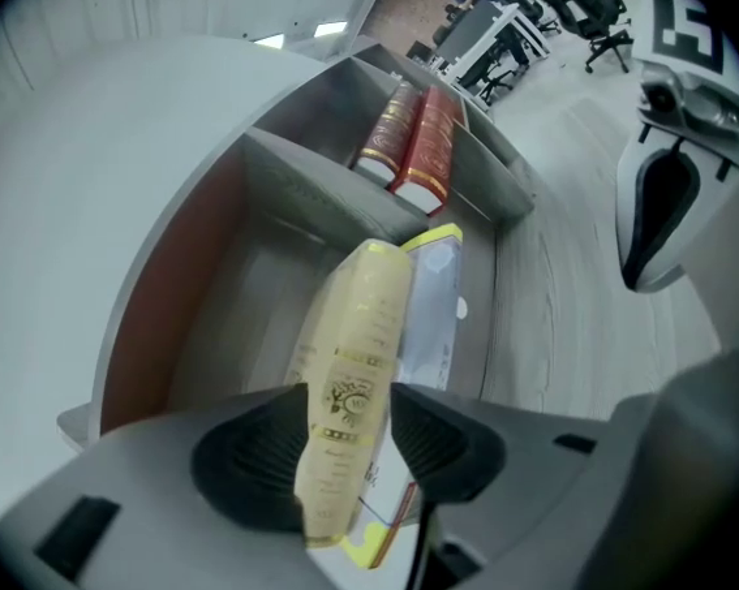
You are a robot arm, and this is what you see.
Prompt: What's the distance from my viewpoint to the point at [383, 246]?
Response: 14.2 cm

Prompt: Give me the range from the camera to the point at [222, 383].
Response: 19.1 cm

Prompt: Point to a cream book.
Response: [351, 387]

